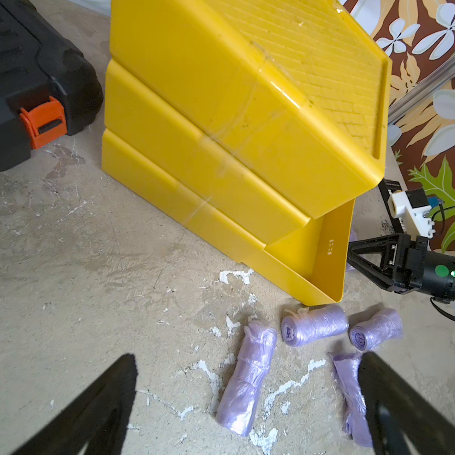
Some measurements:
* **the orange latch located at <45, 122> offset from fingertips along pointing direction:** 19.8 cm
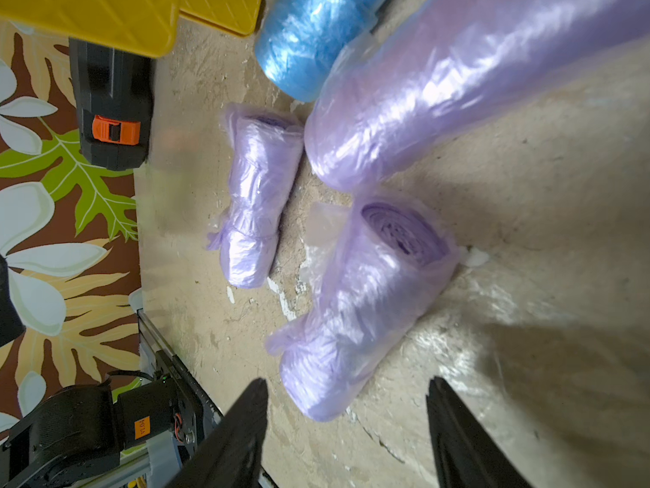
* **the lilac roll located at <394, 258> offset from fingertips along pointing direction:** 1.3 cm
